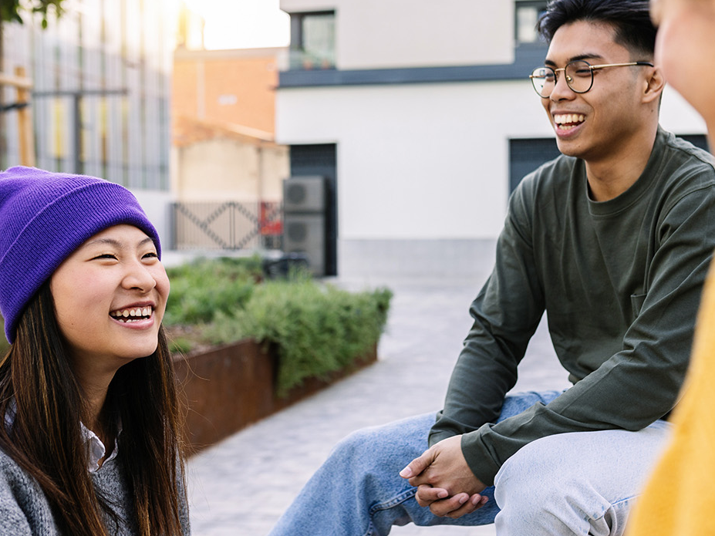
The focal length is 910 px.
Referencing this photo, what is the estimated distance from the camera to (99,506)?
79.8 inches

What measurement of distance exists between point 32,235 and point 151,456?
0.61m

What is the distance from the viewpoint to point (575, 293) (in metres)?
2.58

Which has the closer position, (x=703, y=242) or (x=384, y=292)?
(x=703, y=242)

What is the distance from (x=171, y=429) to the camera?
2275mm

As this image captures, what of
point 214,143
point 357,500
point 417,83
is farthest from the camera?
point 214,143

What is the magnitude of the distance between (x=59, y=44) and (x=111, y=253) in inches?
1172

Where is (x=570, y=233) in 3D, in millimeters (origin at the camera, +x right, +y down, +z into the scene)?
(612, -100, 2583)

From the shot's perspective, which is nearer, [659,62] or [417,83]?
[659,62]

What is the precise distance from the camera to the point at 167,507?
222 centimetres

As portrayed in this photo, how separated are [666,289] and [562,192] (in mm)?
605

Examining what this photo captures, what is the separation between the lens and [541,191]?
2.71 m

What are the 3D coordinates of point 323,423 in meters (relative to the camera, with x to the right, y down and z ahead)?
(-0.24, 1.12, 6.60)

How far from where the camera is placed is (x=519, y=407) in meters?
2.60

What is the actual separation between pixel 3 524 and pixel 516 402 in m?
1.45

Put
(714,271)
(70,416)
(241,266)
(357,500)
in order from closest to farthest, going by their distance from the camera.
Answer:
1. (714,271)
2. (70,416)
3. (357,500)
4. (241,266)

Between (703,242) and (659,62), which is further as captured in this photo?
(703,242)

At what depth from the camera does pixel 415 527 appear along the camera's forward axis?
183 inches

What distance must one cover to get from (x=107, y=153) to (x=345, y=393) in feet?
87.7

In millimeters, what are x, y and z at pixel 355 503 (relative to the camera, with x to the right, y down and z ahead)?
(-5, 591, 2290)

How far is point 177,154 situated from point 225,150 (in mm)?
1965

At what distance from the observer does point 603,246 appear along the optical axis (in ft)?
8.12

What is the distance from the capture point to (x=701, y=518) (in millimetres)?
783
